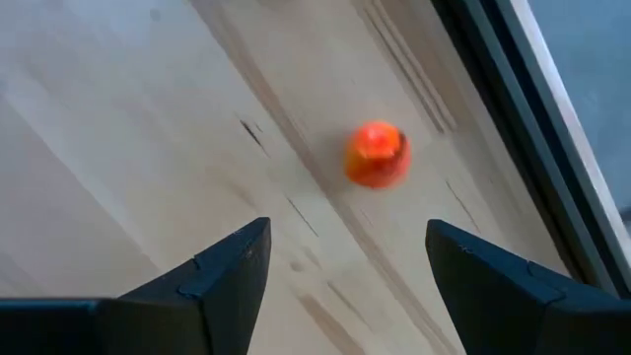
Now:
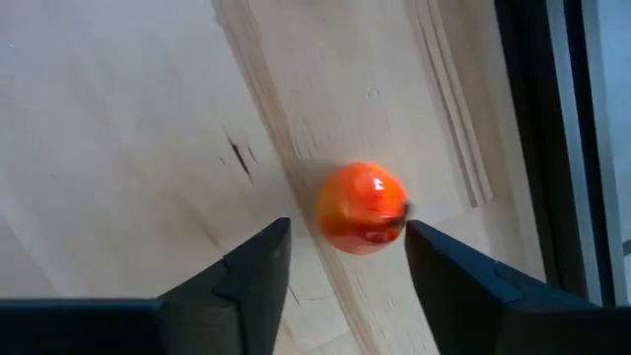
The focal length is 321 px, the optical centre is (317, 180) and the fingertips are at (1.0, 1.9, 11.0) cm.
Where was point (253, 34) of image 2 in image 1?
[240, 41]
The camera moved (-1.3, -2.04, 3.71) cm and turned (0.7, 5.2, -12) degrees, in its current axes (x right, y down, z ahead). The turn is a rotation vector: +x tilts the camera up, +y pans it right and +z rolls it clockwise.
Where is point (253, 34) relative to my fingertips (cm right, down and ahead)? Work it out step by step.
Same point in image 1: (240, 41)
Lens distortion: small
With the camera's turn undone = (240, 41) rotated by (-0.7, -5.2, 12) degrees = (240, 26)
Disparity in x = 240 - 253 = -13 px
Pixels from centre = 240 - 317 = -77 px
Depth = (focal length * move right - pixels from centre * move ahead) / disparity = (321 * (-1.3) - (-77) * 3.71) / (-13) = (-417.3 - (-285.67)) / (-13) = -131.63 / (-13) = 10.1 cm
Right of the camera = (x - centre x) * depth / focal length = (253 - 317) * 10.1 / 321 = -2.0 cm
Down from the camera = (y - centre y) * depth / focal length = (34 - 180) * 10.1 / 321 = -4.6 cm
From the fingertips = (right, down, depth) - fingertips = (-2.0, -4.6, 10.1) - (1.0, 1.9, 11.0) = (-3.0, -6.5, -0.9) cm
Is that point where the fingertips would close? no
